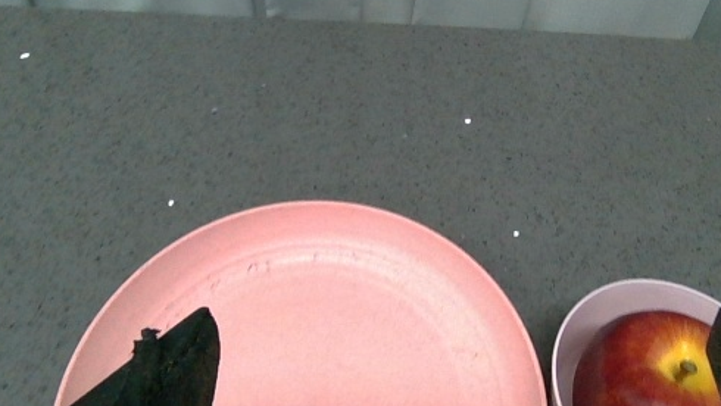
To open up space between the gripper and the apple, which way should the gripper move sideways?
left
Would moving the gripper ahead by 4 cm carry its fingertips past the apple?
no
